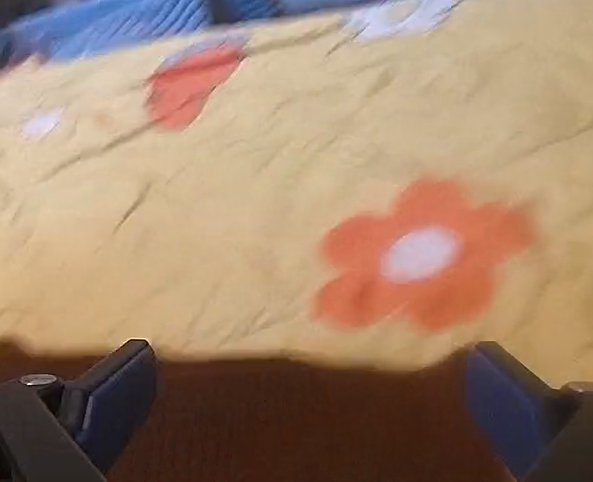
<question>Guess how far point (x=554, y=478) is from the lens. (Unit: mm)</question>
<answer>Close to 70 mm.</answer>
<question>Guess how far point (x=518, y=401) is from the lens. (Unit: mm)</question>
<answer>Close to 101 mm.</answer>
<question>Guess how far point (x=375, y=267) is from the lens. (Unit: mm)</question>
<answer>Close to 291 mm.</answer>
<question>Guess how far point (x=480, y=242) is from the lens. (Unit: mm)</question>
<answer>Close to 282 mm.</answer>
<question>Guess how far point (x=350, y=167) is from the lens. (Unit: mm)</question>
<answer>Close to 366 mm.</answer>
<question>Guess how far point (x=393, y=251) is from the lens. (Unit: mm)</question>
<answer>Close to 297 mm.</answer>
